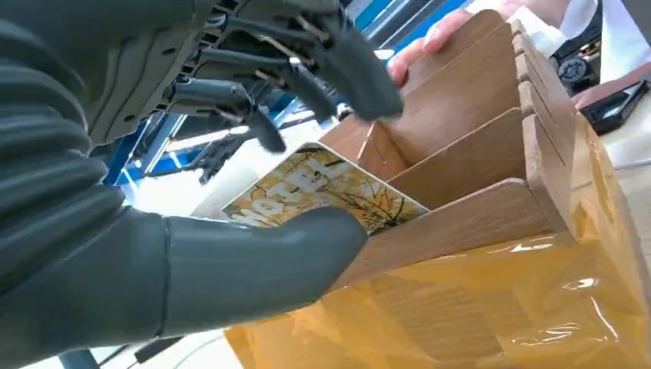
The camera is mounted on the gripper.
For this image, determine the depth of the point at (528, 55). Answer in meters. 0.149 m from the camera.
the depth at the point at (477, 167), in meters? Roughly 0.134 m from the viewpoint.
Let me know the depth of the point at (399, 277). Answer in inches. About 5.0 in from the camera.
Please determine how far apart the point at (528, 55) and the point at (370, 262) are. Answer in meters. The distance is about 0.117 m.
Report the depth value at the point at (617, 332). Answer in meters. That's 0.088 m.
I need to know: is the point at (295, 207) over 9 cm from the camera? yep
